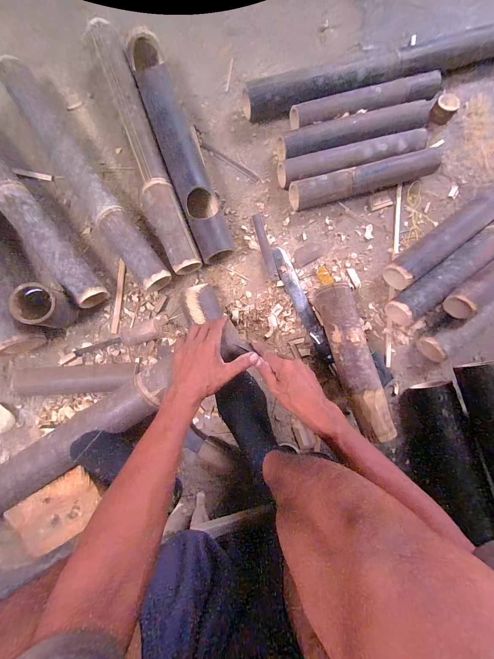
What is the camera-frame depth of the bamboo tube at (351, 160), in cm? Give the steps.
Opposite edges: (277, 176), (426, 133)
True size across the view ≈ 37.0 cm
Size in the image = √((426 − 277)² + (176 − 133)²) = 155 px
Focal length ≈ 250 px
Distance = focal length × true size / size in the image = 250 × 37.0 / 155 = 59.7 cm
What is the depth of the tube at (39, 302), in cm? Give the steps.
Opposite edges: (9, 306), (77, 314)
True size across the view ≈ 13.7 cm
Size in the image = √((77 − 9)² + (314 − 306)²) = 68 px
Distance = focal length × true size / size in the image = 250 × 13.7 / 68 = 50.4 cm
